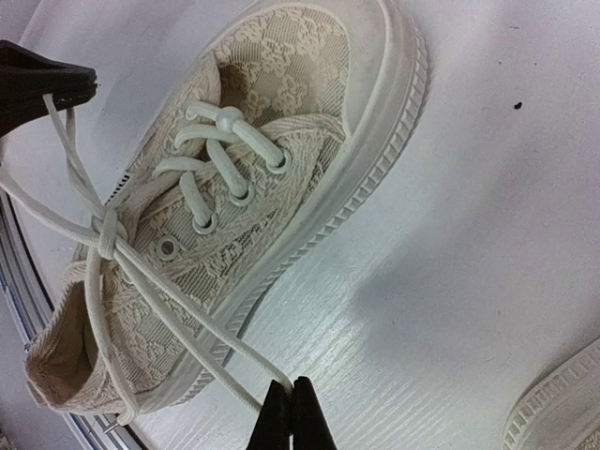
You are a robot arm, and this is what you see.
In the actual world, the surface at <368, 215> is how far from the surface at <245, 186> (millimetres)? 62 millimetres
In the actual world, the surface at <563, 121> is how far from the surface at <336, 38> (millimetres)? 108 millimetres
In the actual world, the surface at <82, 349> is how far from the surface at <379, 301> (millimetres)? 136 millimetres
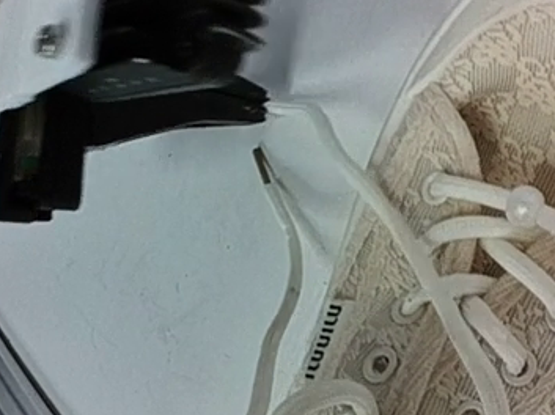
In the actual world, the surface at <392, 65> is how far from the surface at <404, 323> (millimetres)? 108 millimetres
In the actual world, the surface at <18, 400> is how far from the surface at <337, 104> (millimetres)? 303 millimetres
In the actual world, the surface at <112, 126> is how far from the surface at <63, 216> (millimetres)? 179 millimetres
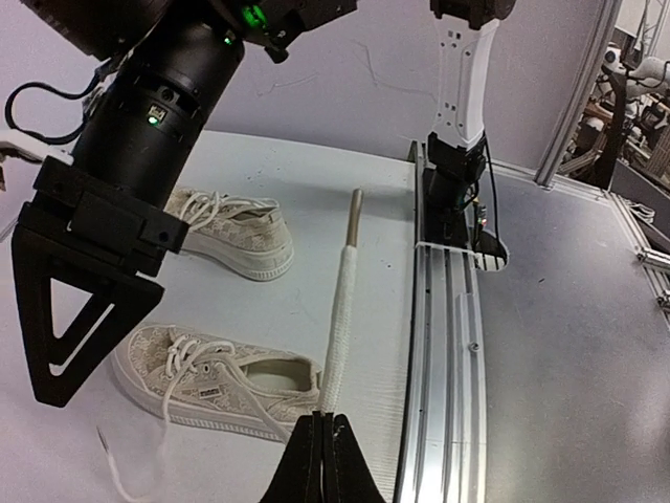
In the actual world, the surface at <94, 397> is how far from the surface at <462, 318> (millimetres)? 457 millimetres
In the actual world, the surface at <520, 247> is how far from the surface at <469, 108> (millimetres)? 264 millimetres
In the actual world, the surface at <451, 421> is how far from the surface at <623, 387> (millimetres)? 283 millimetres
